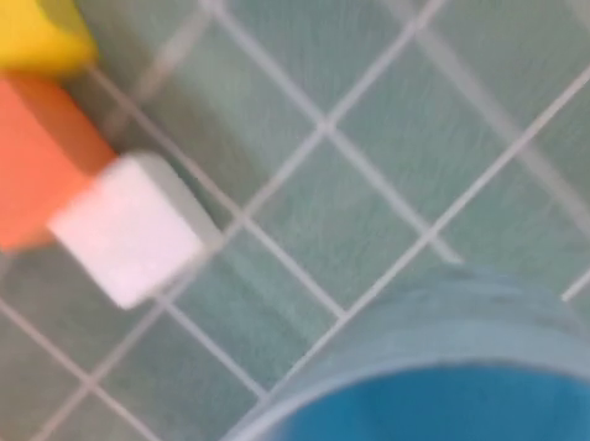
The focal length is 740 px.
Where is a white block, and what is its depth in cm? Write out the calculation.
Pixel: (139, 227)
Opposite edges: (95, 181), (176, 273)
Span in pixels = sqrt((176 - 95)^2 + (273 - 181)^2) = 123 px
Actual span: about 4.0 cm
Distance = focal length * actual span / span in pixels = 740 * 4.0 / 123 = 24.1 cm
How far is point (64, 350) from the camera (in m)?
0.296
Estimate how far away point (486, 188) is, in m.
0.284
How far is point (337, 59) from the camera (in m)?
0.275
